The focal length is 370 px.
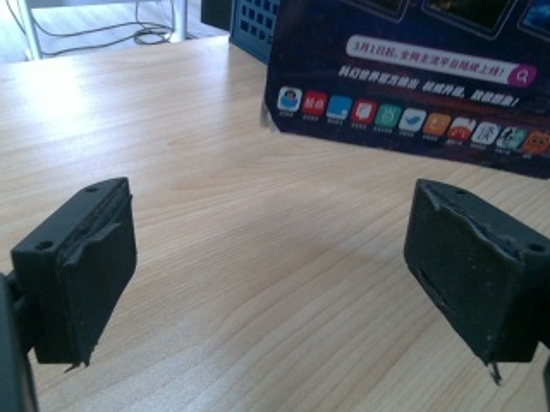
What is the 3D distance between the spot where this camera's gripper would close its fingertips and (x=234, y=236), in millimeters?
137

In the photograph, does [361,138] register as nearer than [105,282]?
No

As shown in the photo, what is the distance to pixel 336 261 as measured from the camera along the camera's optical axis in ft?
0.80

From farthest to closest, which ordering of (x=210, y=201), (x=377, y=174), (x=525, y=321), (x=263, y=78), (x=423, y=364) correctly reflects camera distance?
(x=263, y=78) → (x=377, y=174) → (x=210, y=201) → (x=423, y=364) → (x=525, y=321)

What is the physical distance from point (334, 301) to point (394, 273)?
0.05 m

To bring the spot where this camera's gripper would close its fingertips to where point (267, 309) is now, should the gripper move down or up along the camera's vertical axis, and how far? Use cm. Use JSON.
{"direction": "down", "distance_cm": 5.2}

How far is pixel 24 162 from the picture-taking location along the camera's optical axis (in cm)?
26.4

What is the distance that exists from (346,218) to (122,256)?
206 mm

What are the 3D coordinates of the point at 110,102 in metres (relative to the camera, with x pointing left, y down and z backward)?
(0.157, -0.100, -0.344)

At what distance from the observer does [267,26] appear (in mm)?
446

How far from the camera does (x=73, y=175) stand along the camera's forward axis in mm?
262

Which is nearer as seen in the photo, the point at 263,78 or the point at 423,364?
the point at 423,364

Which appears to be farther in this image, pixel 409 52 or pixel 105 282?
pixel 409 52

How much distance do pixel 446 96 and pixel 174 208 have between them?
6.98 inches

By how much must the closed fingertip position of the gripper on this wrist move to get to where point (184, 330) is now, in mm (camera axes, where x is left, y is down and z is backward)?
(49, 59, -80)

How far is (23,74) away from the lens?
1.173 feet

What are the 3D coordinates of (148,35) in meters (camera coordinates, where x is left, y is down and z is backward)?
(0.670, -0.907, -1.914)

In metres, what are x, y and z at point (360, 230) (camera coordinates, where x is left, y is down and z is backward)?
(-0.060, 0.018, -0.271)

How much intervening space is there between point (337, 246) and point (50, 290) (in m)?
0.21

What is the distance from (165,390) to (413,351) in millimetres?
131

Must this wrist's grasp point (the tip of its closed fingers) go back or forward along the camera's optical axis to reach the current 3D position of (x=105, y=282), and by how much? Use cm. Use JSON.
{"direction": "back", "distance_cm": 2.9}

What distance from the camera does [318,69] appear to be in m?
0.19

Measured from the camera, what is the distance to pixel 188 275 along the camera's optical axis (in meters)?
0.22

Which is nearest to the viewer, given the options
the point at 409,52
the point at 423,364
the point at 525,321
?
the point at 525,321

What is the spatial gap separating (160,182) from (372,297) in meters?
0.17

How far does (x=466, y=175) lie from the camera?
13.69 inches

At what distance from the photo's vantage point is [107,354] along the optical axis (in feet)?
0.58
